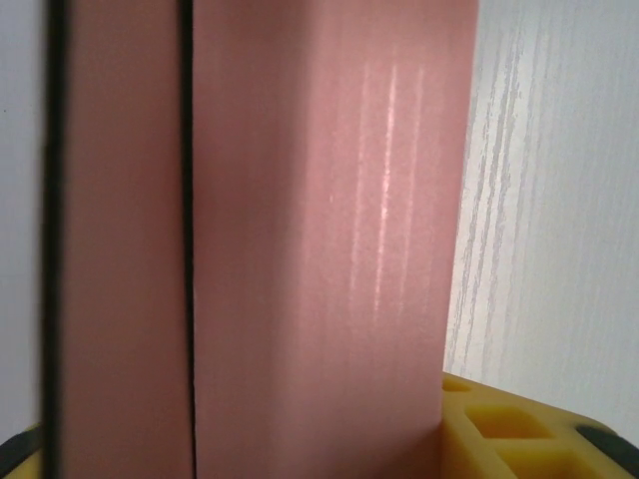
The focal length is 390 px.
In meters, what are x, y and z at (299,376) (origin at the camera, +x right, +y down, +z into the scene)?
(-0.003, 0.021, 0.060)

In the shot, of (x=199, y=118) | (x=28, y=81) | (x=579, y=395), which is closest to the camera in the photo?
(x=199, y=118)

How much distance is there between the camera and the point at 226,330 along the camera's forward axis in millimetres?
62

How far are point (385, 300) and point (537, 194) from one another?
0.443 ft

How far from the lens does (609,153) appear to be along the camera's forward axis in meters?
0.165

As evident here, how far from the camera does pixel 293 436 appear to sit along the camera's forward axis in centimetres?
6.2

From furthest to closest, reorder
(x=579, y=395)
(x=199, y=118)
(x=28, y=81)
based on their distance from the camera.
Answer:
(x=579, y=395), (x=28, y=81), (x=199, y=118)

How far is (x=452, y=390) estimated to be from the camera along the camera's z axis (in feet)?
0.257

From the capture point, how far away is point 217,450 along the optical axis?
64mm

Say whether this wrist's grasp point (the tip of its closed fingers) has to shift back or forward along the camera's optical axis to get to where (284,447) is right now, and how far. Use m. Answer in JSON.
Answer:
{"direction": "back", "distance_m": 0.031}

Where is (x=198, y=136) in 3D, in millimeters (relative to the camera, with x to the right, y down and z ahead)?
(-18, -16, 61)

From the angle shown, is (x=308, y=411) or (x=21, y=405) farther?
(x=21, y=405)

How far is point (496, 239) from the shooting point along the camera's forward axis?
166mm

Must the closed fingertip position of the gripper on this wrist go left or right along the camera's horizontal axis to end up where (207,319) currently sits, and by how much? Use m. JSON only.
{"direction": "left", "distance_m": 0.020}

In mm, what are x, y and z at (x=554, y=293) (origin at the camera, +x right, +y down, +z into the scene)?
(105, 24, 171)

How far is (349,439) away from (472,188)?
128 mm

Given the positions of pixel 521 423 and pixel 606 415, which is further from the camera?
pixel 606 415

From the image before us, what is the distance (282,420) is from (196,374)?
0.016 m

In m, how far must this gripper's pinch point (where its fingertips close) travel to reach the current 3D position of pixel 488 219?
0.110

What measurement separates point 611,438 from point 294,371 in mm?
51

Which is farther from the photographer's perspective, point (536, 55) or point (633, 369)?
point (633, 369)

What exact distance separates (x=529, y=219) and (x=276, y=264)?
0.145 meters

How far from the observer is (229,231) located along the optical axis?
6.0 cm

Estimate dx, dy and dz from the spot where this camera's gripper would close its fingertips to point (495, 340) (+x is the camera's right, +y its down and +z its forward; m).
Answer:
(0.078, 0.010, 0.080)

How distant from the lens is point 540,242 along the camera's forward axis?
0.549ft

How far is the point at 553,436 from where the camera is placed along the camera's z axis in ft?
0.200
